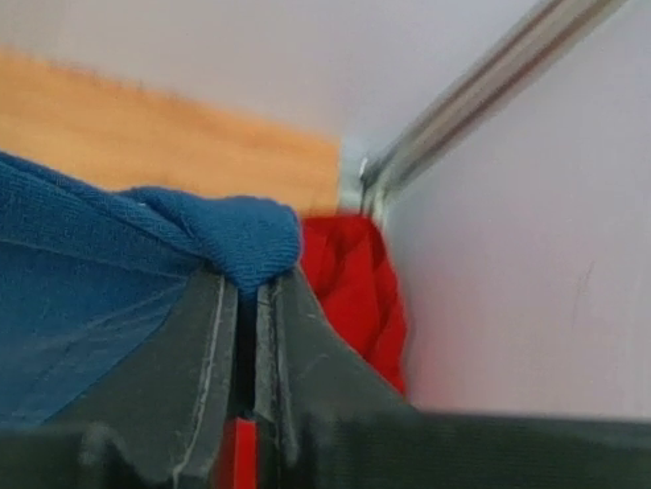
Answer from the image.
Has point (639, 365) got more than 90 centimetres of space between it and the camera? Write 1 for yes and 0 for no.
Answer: 0
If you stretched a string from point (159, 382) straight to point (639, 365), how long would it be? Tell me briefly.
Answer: 45.2 centimetres
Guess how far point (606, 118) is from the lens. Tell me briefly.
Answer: The camera is 56.1 centimetres from point (606, 118).
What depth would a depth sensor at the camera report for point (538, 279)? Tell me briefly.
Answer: Depth: 59.1 centimetres.
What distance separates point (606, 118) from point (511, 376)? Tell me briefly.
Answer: Close to 18.1 centimetres.
